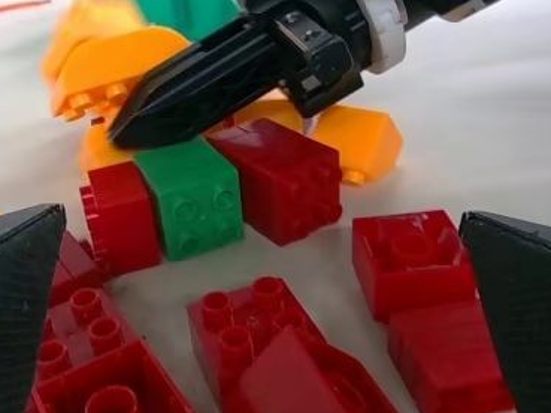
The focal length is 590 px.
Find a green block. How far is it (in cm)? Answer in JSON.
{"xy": [196, 197], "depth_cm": 20.4}
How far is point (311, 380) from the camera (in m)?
0.12
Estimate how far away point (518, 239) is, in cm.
8.5
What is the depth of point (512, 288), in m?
0.09
